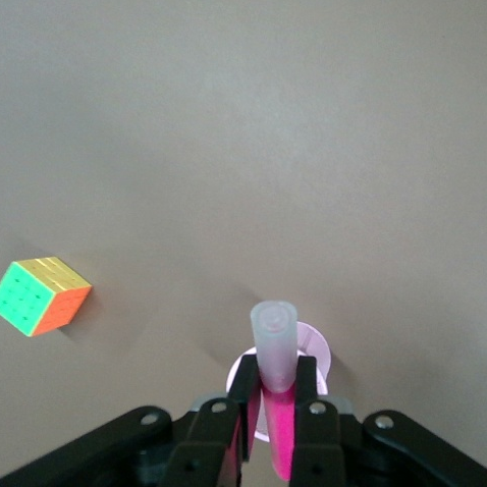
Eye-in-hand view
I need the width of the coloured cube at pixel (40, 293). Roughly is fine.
9 cm
